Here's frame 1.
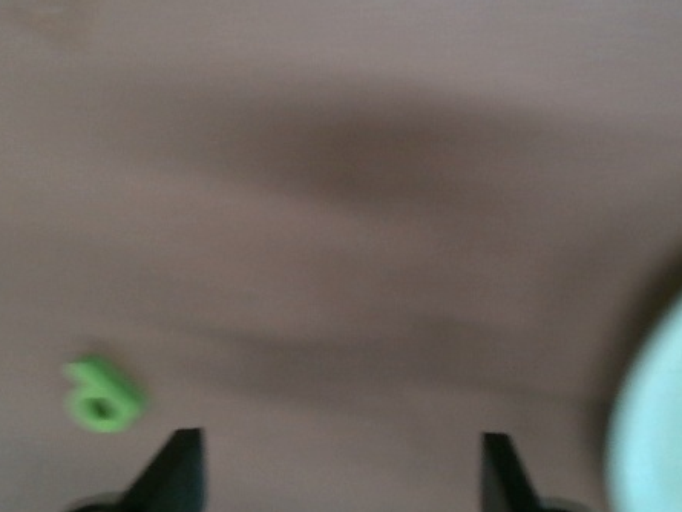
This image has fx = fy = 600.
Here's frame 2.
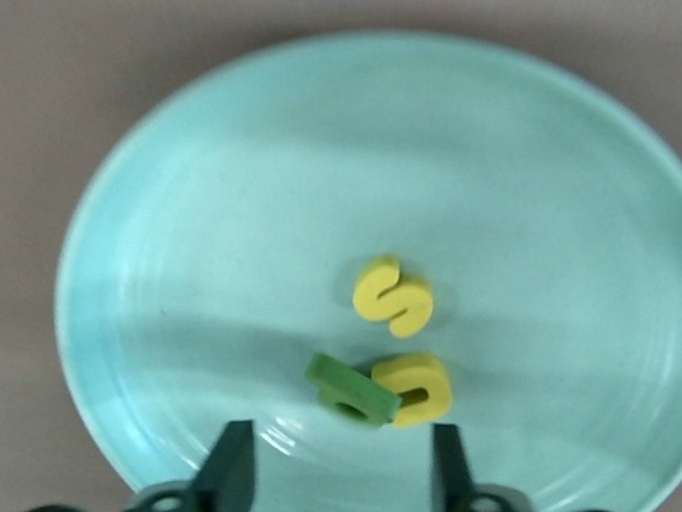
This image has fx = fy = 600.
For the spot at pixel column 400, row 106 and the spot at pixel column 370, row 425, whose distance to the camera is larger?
The spot at pixel column 370, row 425

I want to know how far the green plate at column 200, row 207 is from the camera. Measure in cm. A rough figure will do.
About 18 centimetres

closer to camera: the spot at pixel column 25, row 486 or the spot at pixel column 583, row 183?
The spot at pixel column 583, row 183

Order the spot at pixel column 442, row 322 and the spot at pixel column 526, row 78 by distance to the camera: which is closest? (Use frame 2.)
The spot at pixel column 526, row 78

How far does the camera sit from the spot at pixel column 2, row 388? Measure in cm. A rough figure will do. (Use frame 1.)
About 26 centimetres

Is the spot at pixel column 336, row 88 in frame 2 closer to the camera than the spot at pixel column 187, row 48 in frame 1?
Yes

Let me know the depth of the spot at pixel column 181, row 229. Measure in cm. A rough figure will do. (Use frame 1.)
About 23 centimetres

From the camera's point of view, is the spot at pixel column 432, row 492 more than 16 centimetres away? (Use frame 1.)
Yes

